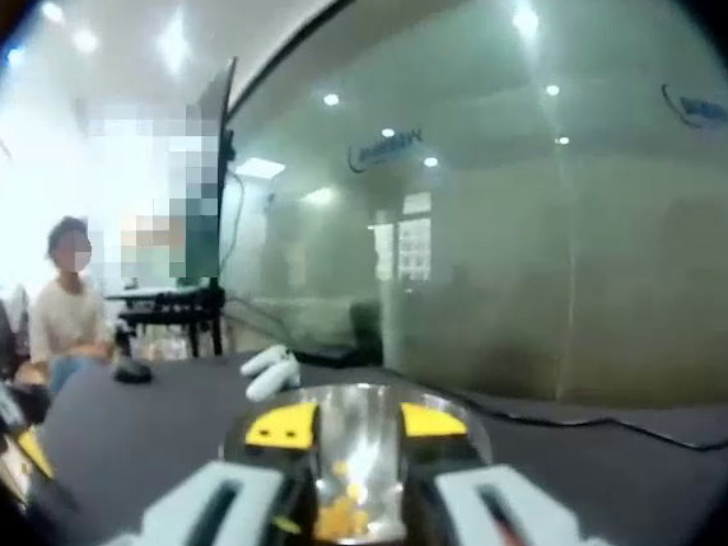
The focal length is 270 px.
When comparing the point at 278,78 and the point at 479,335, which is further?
the point at 278,78

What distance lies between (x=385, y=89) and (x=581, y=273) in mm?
647

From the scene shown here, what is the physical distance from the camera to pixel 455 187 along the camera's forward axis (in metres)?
0.497

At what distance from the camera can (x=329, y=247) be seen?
0.781 m

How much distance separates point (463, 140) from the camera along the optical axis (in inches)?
18.60

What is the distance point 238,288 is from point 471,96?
130.2 cm

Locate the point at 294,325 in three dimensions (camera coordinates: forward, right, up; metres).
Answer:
(0.921, -0.247, -0.186)

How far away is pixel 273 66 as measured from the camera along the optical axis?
1163 millimetres

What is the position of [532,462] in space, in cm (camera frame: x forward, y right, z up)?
(20.2, 19.5, -21.4)

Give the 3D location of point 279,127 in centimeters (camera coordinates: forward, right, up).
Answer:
(101.8, -36.9, 64.6)

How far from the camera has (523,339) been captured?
40.2 centimetres

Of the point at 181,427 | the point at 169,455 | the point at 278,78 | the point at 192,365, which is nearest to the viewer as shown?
the point at 169,455

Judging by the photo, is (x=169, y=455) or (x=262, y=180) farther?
(x=262, y=180)

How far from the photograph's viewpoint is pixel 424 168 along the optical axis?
0.546 metres

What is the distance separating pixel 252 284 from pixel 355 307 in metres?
0.677

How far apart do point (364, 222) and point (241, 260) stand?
865mm

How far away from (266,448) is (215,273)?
0.876m

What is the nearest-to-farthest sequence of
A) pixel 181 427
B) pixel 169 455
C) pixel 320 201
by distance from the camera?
pixel 169 455 < pixel 181 427 < pixel 320 201

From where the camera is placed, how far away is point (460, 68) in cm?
44.9

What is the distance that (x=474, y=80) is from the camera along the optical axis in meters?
0.432

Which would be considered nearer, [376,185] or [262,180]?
[376,185]

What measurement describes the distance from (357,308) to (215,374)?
39.8 cm

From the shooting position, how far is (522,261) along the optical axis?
406 millimetres
